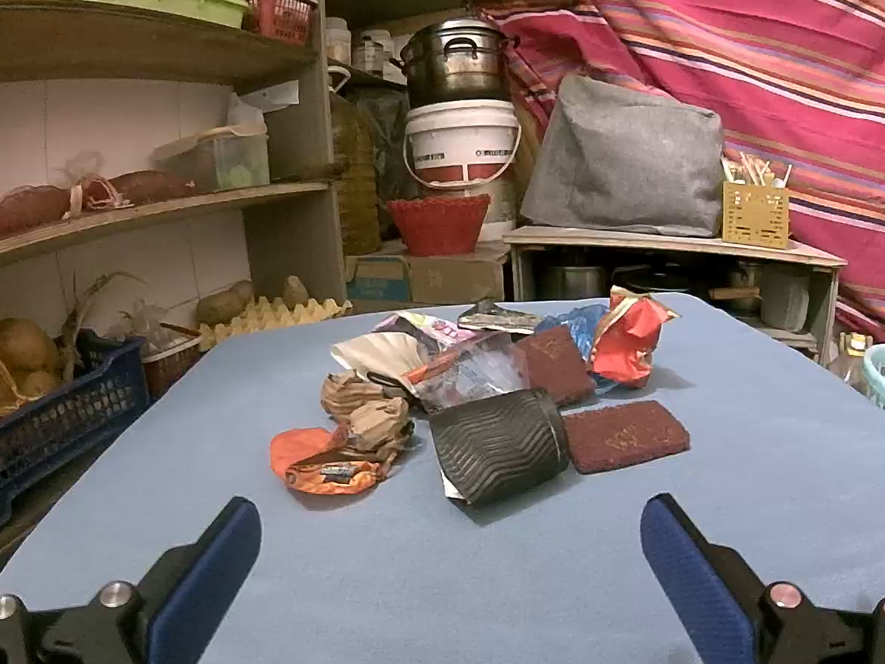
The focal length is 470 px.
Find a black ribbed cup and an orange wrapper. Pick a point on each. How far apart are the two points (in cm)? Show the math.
Black ribbed cup: at (498, 455), depth ≈ 25.3 cm
Orange wrapper: at (327, 463), depth ≈ 29.5 cm
Offset in the image plane ≈ 10.8 cm
Depth offset = 29.5 − 25.3 = 4.2 cm
Distance = √(offset in the image plane² + depth offset²) = √(10.8² + 4.2²) = 11.6 cm
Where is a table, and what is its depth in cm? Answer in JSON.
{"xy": [523, 621], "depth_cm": 18.4}
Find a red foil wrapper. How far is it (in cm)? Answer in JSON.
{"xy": [632, 338], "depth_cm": 36.6}
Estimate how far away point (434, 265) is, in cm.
91.7
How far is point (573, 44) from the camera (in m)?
1.032
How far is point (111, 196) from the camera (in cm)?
49.5
